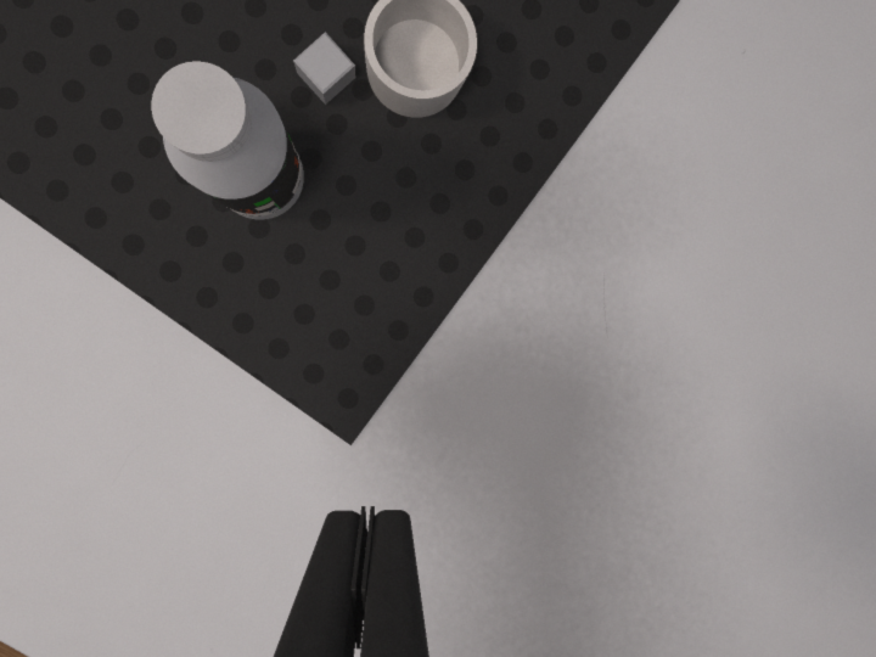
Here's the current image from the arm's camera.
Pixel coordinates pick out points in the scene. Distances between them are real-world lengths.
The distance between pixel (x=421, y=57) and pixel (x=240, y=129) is 15.3 cm.
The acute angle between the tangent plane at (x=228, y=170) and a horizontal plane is 69°.
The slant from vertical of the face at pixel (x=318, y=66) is 90°.
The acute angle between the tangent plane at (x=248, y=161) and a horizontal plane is 69°.
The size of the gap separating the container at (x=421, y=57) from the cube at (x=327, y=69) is 0.5 cm.
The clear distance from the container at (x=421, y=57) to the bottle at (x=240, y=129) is 5.0 cm.
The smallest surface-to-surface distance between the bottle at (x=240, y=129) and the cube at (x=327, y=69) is 2.7 cm.
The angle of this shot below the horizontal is 83°.
